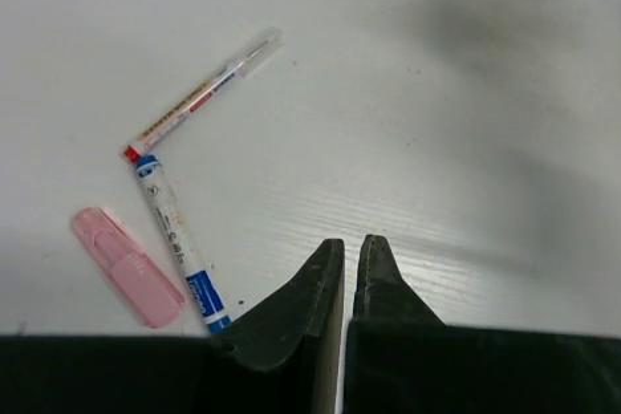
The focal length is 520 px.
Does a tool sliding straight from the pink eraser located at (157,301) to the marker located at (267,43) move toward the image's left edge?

no

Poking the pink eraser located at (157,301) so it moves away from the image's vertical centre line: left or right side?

right

